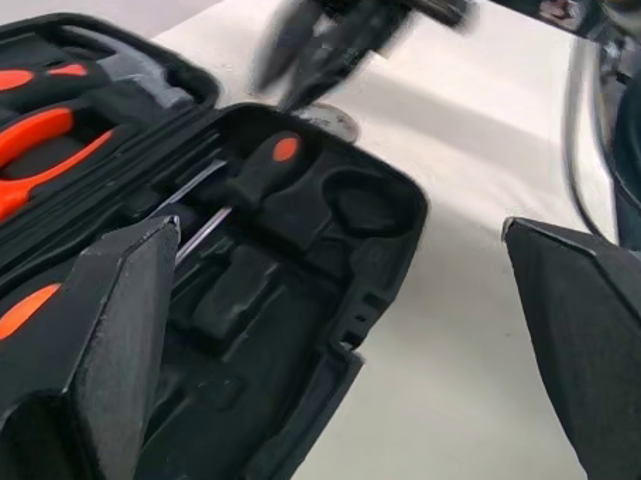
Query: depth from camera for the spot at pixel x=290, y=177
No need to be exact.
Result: Approx. 31 centimetres.
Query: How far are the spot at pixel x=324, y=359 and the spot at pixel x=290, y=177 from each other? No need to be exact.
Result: Approx. 12 centimetres.
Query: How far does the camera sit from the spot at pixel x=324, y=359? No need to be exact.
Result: Approx. 23 centimetres.
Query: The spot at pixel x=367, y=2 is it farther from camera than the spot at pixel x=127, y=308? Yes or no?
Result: Yes.
